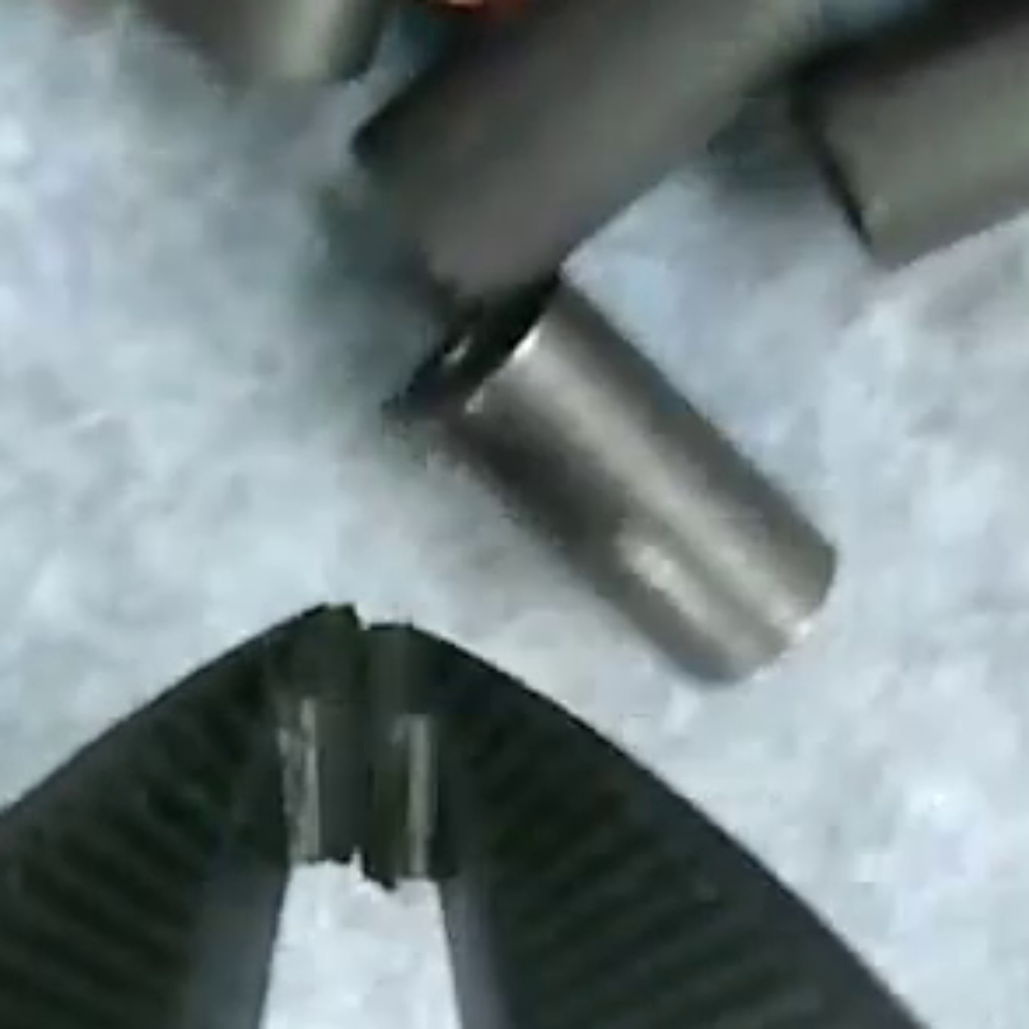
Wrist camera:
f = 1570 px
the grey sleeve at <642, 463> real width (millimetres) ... 15
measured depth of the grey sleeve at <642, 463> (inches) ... 4.7
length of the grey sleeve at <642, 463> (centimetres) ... 3.6
